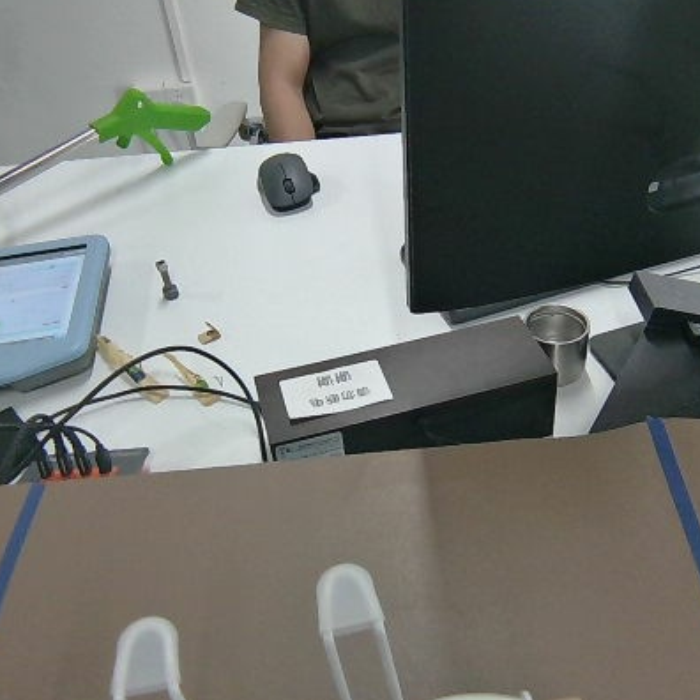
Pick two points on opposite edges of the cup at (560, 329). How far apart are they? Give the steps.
Actual span: about 6.5 cm
Edges: (548, 306), (583, 372)
Span in pixels = sqrt((583 - 548)^2 + (372 - 306)^2) = 75 px
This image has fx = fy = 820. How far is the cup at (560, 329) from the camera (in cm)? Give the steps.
Distance from the camera = focal length * actual span / span in pixels = 820 * 6.5 / 75 = 71.1 cm
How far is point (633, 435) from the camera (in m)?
0.526
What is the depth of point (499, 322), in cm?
68.4
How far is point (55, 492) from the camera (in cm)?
51.9
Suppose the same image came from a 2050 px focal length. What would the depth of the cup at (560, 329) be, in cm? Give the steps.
Distance from the camera = focal length * actual span / span in pixels = 2050 * 6.5 / 75 = 177.7 cm
